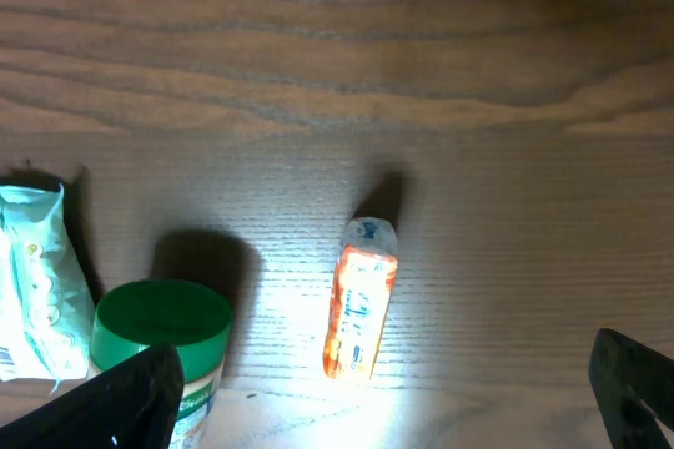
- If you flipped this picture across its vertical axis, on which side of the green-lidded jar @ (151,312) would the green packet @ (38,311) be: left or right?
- Right
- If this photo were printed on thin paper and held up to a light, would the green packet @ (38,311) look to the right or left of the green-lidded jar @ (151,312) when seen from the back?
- Right
